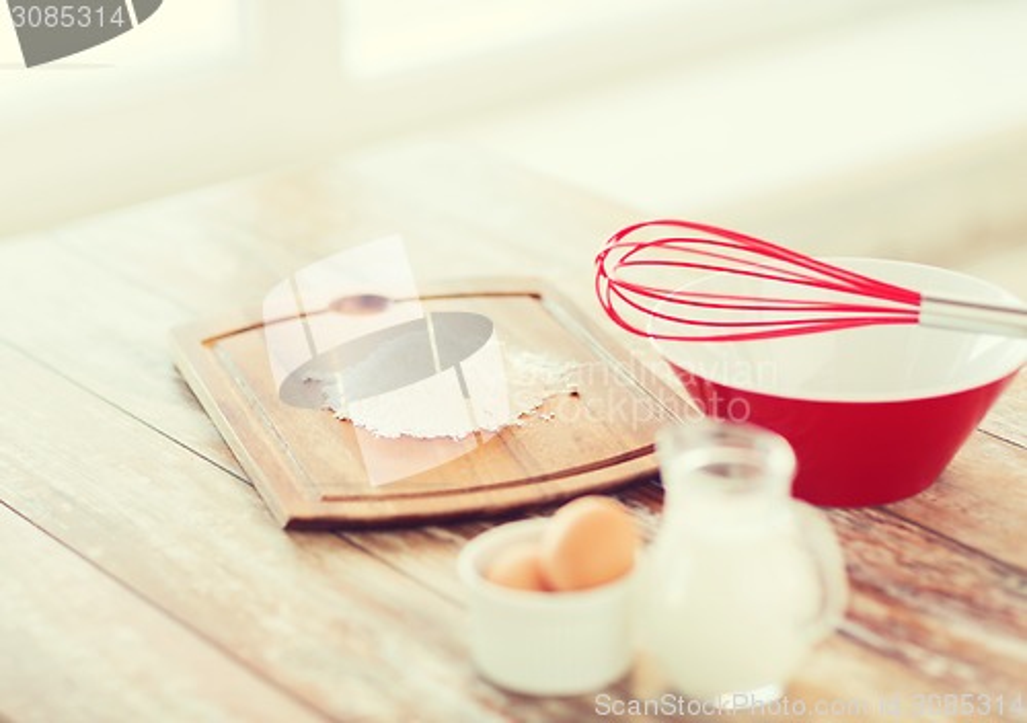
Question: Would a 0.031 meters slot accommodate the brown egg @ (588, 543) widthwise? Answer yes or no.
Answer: No.

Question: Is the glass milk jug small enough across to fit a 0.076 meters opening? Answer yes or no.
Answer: No.

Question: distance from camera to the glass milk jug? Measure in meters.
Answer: Around 1.31 meters.

